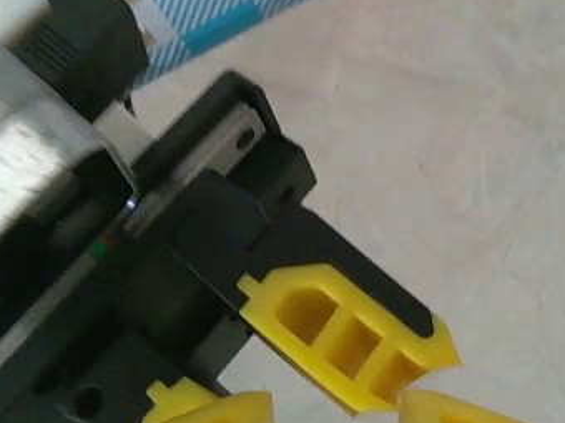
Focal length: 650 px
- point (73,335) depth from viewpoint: 13 centimetres
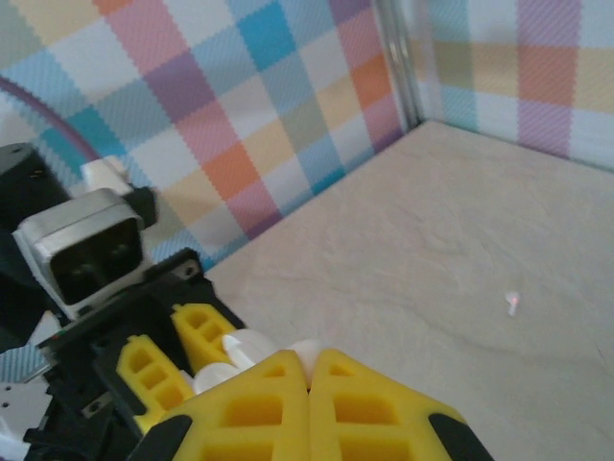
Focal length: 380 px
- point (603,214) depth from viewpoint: 49 centimetres
